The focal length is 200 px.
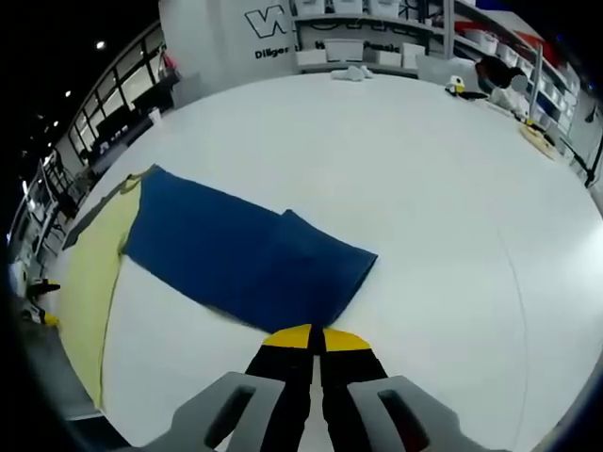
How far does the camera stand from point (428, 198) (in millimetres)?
183

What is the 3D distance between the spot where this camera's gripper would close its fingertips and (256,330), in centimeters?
5.3

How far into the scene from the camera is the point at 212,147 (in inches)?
12.27

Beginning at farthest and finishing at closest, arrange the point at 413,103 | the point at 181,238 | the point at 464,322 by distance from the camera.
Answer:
1. the point at 413,103
2. the point at 181,238
3. the point at 464,322

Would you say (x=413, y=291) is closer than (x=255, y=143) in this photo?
Yes

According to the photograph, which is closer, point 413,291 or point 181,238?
point 413,291

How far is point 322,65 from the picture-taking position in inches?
53.72

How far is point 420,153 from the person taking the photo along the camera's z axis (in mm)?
234

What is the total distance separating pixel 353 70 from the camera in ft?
1.649

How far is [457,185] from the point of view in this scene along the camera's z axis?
0.632 feet

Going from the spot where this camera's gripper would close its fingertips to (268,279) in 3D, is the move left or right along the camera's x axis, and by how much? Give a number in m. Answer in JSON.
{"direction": "left", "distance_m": 0.045}

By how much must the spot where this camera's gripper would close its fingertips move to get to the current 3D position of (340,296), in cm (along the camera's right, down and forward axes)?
(0.8, -1.5, 0.1)

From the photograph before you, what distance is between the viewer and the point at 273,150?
0.876ft

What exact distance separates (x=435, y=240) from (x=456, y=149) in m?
0.212

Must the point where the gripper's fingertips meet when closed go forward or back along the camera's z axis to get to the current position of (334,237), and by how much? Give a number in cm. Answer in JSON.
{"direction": "forward", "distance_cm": 3.6}

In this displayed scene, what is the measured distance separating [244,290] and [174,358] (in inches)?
3.64

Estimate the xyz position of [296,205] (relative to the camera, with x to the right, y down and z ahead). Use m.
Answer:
(-0.016, -0.029, 0.194)

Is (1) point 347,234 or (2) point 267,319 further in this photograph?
(1) point 347,234

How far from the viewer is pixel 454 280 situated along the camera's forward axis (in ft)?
0.427

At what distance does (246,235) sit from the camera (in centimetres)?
17.4

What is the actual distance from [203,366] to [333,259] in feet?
0.435

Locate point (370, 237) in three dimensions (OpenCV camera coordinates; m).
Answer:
(0.049, 0.002, 0.164)

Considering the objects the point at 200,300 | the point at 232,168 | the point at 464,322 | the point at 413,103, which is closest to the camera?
the point at 464,322

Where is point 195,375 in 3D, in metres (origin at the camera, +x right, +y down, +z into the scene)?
(-0.090, 0.108, 0.106)

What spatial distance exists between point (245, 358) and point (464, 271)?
187mm

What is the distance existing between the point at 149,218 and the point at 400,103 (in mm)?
563

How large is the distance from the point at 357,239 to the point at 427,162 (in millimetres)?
162
